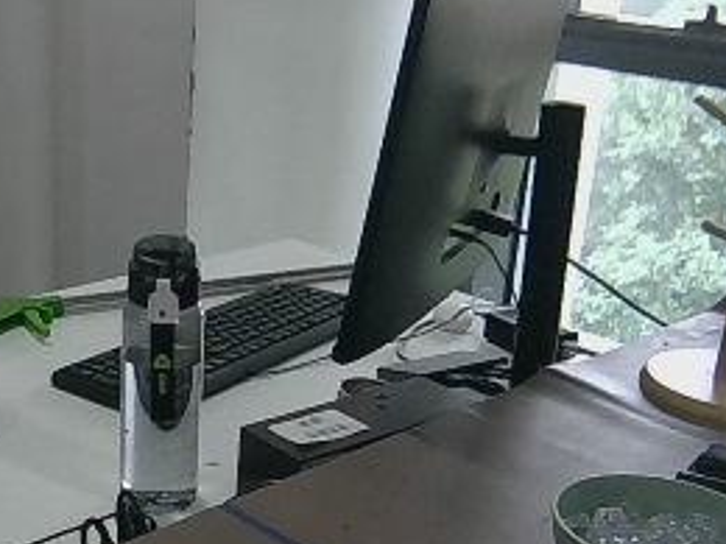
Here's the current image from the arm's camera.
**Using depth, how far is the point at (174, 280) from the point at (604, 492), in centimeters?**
Estimated: 38 centimeters.

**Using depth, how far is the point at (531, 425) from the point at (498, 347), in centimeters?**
Estimated: 43 centimeters.

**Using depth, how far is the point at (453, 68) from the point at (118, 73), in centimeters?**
Estimated: 159 centimeters.

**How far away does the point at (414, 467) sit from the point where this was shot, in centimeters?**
Looks like 100 centimeters.

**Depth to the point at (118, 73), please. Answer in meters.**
It's 2.59 meters away.

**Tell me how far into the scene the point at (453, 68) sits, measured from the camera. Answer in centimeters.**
Close to 111 centimeters.

